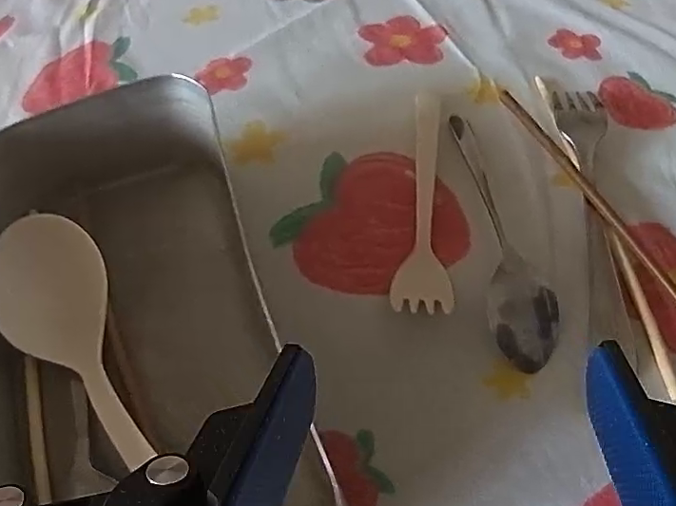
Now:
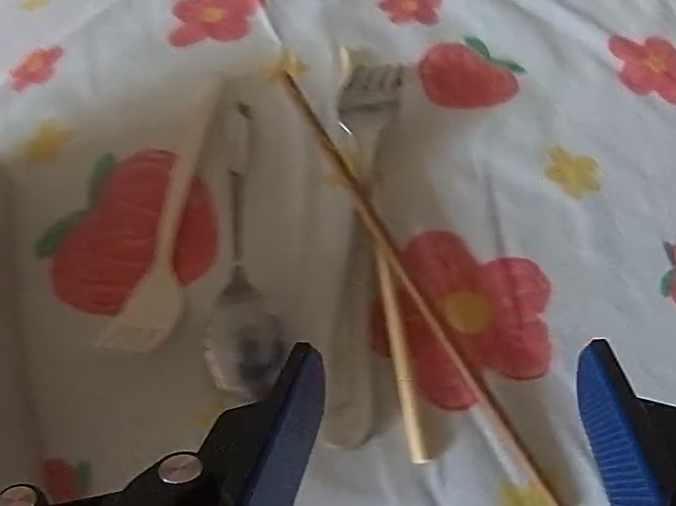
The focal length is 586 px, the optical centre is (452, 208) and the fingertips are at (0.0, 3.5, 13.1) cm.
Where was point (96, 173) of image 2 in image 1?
[326, 170]
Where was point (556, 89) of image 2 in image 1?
out of view
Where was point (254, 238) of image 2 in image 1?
[507, 227]
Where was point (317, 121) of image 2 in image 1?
[543, 133]
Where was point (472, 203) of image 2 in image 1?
[669, 201]
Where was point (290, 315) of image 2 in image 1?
[554, 287]
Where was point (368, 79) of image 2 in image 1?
[569, 101]
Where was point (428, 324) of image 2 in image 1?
[664, 290]
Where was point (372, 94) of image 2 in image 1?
[585, 112]
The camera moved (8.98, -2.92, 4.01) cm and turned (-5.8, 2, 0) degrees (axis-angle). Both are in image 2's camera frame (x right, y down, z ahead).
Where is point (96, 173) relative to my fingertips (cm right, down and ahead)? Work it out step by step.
Same point in image 1: (326, 170)
Lens distortion: too large to triangulate
Depth by eye ≈ 22.6 cm
Right of the camera ≈ -15.9 cm
Down from the camera ≈ -1.6 cm
From the fingertips = (right, down, depth) - fingertips = (-15.9, -1.6, 22.6) - (0.0, 3.5, 13.1) = (-15.9, -5.1, 9.5) cm
If I closed now, would that point be between the fingertips? no
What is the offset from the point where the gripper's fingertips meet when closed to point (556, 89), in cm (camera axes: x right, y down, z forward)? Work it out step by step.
Same point in image 1: out of view, so can't triangulate
Depth by eye ≈ 28.2 cm
Right of the camera ≈ 5.1 cm
Down from the camera ≈ -5.9 cm
From the fingertips = (right, down, depth) - fingertips = (5.1, -5.9, 28.2) - (0.0, 3.5, 13.1) = (5.1, -9.4, 15.1) cm
If I closed now, would that point be between the fingertips? no
